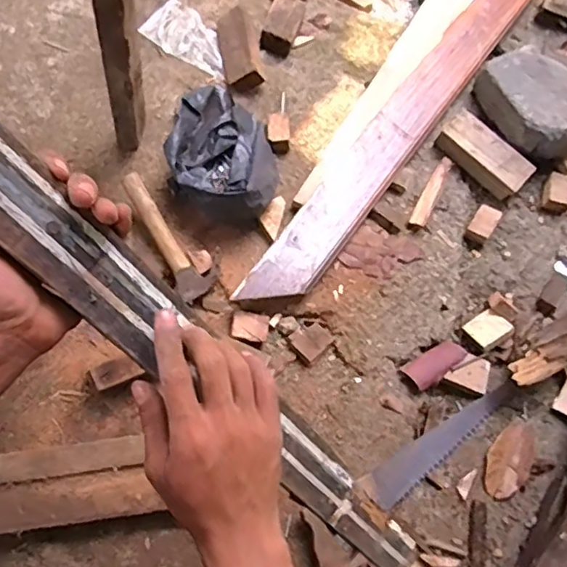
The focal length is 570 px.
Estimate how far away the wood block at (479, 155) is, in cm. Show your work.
Opposite edges: (444, 123), (522, 187)
Physical size across the line of sight ≈ 16.8 cm
Size in pixels = √((522 - 444)² + (187 - 123)²) = 101 px
Distance from the camera = focal length × physical size / size in pixels = 570 × 16.8 / 101 = 94.8 cm
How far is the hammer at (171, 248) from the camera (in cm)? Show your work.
Opposite edges: (123, 180), (207, 293)
Physical size across the line of sight ≈ 21.7 cm
Size in pixels = √((207 - 123)² + (293 - 180)²) = 141 px
Distance from the camera = focal length × physical size / size in pixels = 570 × 21.7 / 141 = 87.7 cm
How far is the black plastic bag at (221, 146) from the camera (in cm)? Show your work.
Opposite edges: (218, 86), (218, 221)
Physical size across the line of sight ≈ 21.4 cm
Size in pixels = 221 - 86 = 135 px
Distance from the camera = focal length × physical size / size in pixels = 570 × 21.4 / 135 = 90.4 cm
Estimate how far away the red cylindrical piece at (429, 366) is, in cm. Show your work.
Opposite edges: (410, 382), (463, 347)
Physical size across the line of sight ≈ 9.6 cm
Size in pixels = √((463 - 410)² + (382 - 347)²) = 64 px
Distance from the camera = focal length × physical size / size in pixels = 570 × 9.6 / 64 = 85.5 cm
